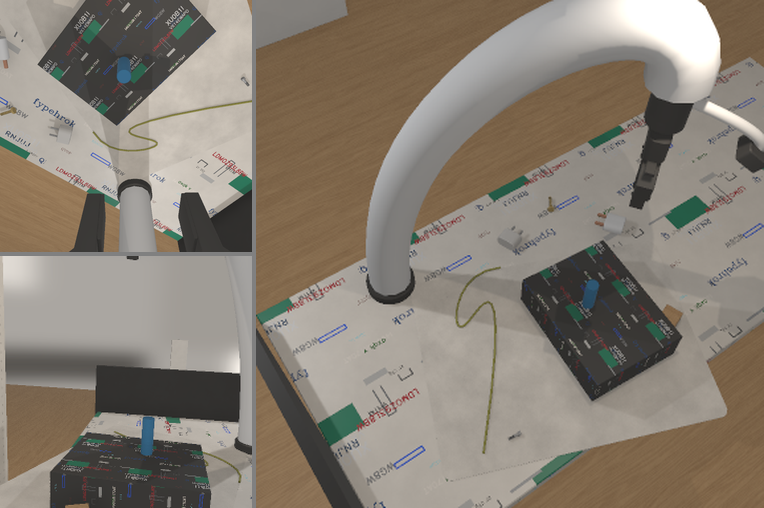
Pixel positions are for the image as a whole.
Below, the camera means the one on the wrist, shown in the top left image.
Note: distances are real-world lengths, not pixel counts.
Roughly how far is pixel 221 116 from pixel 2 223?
6.191 feet

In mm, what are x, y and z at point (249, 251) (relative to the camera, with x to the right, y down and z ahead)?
(287, 291, 609)

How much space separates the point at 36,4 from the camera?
0.445 meters

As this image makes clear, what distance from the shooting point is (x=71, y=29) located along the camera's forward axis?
40.2 centimetres

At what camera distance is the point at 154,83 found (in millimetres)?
450

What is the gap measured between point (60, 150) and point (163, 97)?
27.0 cm

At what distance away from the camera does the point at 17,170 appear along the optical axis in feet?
5.335

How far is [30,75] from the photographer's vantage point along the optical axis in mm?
513

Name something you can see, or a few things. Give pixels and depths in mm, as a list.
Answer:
- bolt (244,81): 517 mm
- box (130,37): 409 mm
- cylinder (124,70): 370 mm

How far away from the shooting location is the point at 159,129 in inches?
22.88

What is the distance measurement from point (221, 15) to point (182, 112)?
197 mm

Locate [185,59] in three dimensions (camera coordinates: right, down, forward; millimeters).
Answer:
(98, -110, 429)

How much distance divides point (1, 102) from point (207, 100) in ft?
1.423

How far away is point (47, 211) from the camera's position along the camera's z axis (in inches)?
71.83

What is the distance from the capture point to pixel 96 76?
443 millimetres
